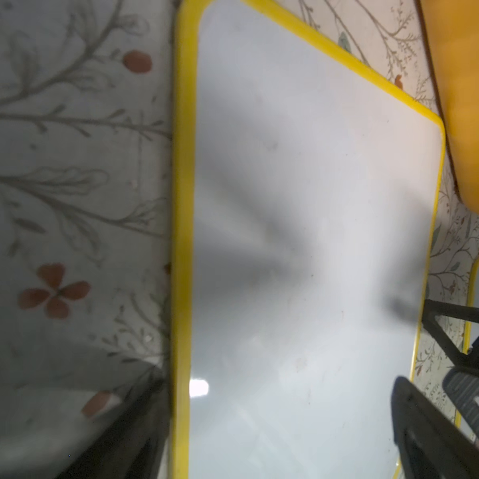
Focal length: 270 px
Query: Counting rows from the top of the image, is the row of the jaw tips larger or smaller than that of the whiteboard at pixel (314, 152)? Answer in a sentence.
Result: The row number is larger for the jaw tips.
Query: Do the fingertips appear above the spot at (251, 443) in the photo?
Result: Yes.
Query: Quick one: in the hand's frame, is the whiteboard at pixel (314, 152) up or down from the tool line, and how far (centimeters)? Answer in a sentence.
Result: Move 6.5 cm up.
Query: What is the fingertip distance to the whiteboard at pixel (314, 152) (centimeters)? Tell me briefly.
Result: 9.6 cm.
